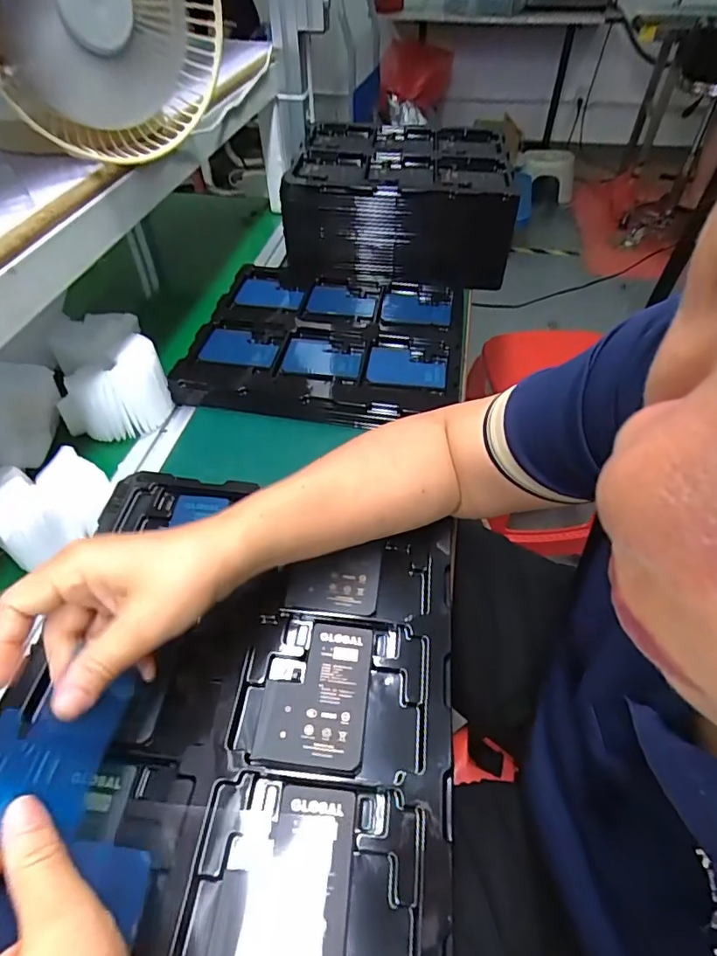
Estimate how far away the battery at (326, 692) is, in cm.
32.9
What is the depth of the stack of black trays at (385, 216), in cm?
75.0
